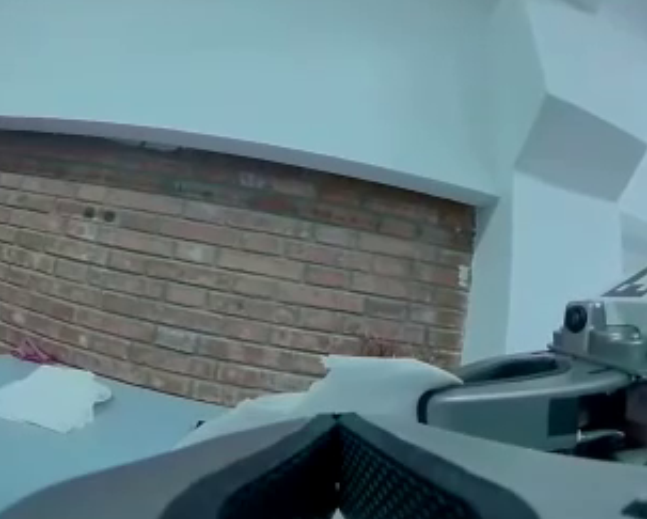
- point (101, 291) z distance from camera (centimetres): 79.4
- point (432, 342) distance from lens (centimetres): 85.8
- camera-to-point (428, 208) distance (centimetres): 92.1
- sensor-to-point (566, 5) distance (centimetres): 72.5
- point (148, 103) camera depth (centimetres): 75.3
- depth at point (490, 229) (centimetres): 83.6
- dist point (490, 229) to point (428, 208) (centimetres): 18.9
